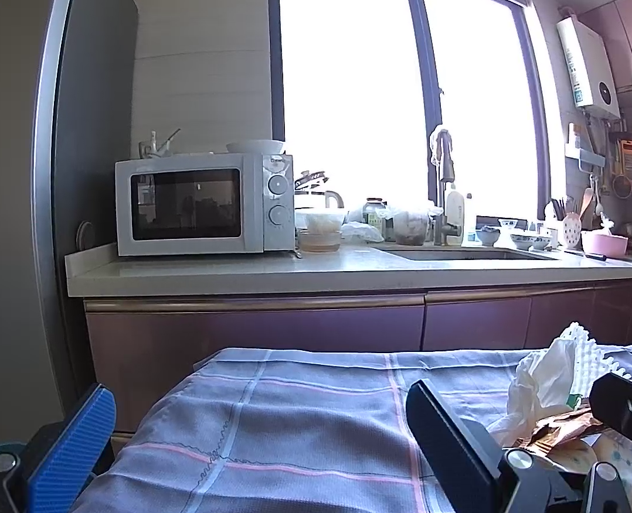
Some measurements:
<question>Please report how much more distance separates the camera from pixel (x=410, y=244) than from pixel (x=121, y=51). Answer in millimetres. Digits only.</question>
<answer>364</answer>
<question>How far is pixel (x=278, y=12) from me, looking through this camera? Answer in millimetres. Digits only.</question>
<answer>1195</answer>
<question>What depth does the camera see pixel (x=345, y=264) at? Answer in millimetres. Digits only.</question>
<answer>800</answer>
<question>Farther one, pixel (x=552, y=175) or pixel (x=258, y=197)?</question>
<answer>pixel (x=552, y=175)</answer>
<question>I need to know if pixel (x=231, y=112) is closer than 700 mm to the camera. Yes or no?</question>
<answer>no</answer>
